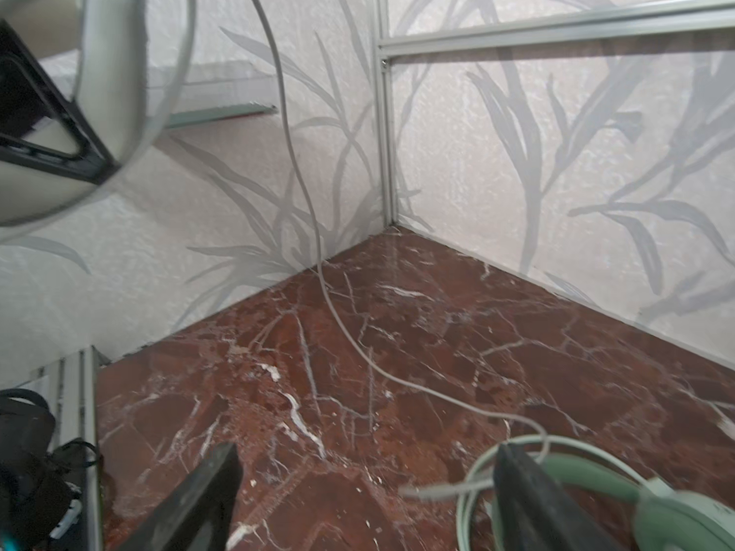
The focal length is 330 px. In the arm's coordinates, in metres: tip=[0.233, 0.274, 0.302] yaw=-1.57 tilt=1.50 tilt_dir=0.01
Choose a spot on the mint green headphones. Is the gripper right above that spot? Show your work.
Mint green headphones: at (668, 507)
Spot straight below the gripper: below the picture
Gap right in the picture ~ 0.222 m
Gap up in the picture ~ 0.077 m
Picture right, in the arm's axes = (cos(yaw), sin(yaw)) = (cos(-1.57), sin(-1.57)) = (0.001, -1.000)
Picture up, in the arm's axes = (-sin(yaw), cos(yaw)) = (1.000, 0.001)
Move = gap right * picture right + gap up * picture up = 0.222 * (0.001, -1.000) + 0.077 * (1.000, 0.001) = (0.077, -0.222) m
New position = tip + move = (0.233, 0.274) + (0.077, -0.222) = (0.310, 0.052) m
Length of the move = sqrt(0.077**2 + (-0.222)**2) = 0.235 m
Lined up (within 0.02 m)? 0.235 >= 0.02, so no
